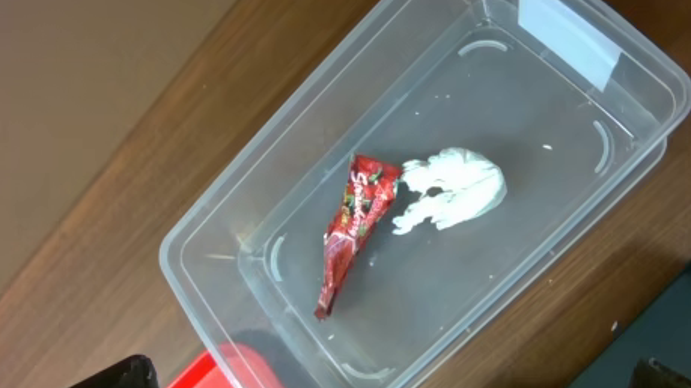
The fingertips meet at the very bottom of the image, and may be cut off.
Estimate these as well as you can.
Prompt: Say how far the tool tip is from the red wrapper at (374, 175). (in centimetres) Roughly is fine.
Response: 30

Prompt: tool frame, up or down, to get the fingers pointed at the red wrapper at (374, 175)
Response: down

